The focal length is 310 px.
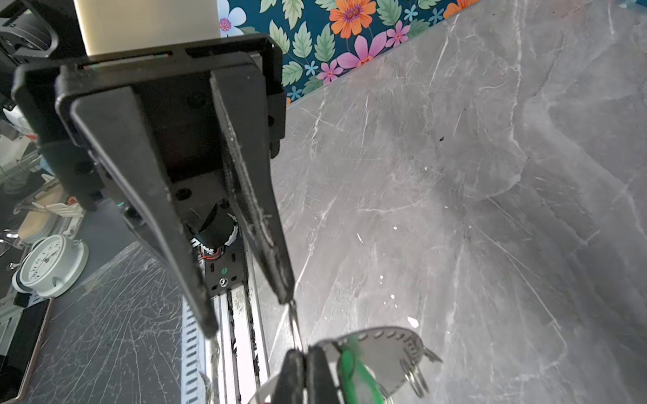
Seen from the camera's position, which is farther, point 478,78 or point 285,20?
point 285,20

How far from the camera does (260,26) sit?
63.0 centimetres

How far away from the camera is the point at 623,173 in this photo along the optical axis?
39.5 centimetres

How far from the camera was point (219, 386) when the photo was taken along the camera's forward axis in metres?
0.412

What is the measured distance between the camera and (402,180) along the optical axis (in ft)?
1.610

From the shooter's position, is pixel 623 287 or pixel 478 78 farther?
pixel 478 78

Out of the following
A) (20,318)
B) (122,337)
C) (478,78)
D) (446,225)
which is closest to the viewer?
(446,225)

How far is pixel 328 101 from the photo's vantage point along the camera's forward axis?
0.650m

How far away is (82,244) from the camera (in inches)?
24.71

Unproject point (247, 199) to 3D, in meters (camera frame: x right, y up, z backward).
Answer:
(-0.028, 0.001, -0.114)

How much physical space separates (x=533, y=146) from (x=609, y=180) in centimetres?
8.8

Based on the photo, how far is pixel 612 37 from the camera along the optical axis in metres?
0.503

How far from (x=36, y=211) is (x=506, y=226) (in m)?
0.968

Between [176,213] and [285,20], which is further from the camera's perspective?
[285,20]

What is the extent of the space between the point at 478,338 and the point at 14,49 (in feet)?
1.500

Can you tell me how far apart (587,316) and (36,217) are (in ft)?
3.345

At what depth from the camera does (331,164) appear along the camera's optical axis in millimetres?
557

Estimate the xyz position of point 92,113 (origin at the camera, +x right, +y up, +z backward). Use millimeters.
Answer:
(-75, 27, -95)

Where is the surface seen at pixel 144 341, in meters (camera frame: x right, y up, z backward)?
(-0.279, -0.202, -0.482)

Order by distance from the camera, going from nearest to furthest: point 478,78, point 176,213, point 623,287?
1. point 176,213
2. point 623,287
3. point 478,78

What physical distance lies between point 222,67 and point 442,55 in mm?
596

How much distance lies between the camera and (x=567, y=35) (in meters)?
0.535
